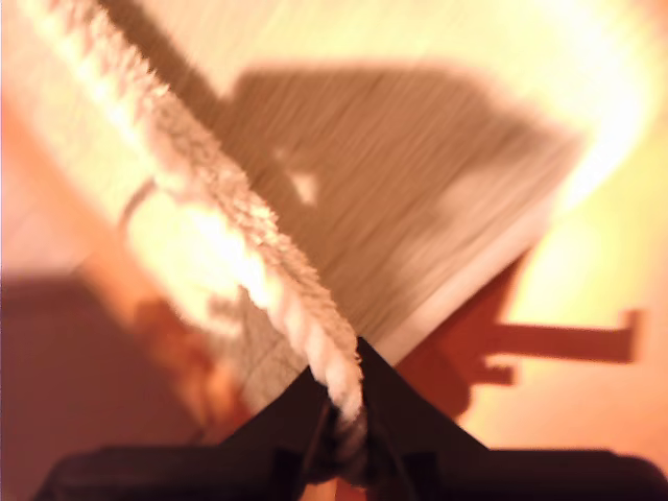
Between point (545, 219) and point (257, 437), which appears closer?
point (257, 437)

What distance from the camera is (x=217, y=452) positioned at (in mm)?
57

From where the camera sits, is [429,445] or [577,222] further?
[577,222]

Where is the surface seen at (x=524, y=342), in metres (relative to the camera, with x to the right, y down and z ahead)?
(0.065, 0.033, 0.169)

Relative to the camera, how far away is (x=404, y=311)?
176mm

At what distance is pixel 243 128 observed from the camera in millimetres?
180

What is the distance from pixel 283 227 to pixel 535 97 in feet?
0.327

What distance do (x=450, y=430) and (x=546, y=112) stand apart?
0.394 ft

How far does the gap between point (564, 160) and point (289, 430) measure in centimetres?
13.0

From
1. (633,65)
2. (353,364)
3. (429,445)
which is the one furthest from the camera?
(633,65)

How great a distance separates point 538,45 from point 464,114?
3.1 centimetres

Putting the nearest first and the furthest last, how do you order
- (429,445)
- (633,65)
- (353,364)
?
(429,445)
(353,364)
(633,65)

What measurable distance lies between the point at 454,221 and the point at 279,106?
77mm

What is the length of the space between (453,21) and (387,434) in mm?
139

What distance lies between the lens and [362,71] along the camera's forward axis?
16.9 centimetres

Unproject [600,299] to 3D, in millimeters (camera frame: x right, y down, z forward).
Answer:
(89, 17, 163)

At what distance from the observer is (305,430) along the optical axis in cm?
8.4

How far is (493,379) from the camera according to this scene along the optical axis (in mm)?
172

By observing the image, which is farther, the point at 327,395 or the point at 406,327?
the point at 406,327

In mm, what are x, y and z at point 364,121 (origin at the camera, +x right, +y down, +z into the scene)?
(9, -47, 172)

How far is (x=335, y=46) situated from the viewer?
0.170 m

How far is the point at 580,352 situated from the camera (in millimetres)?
166

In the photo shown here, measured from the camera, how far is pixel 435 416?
88 millimetres
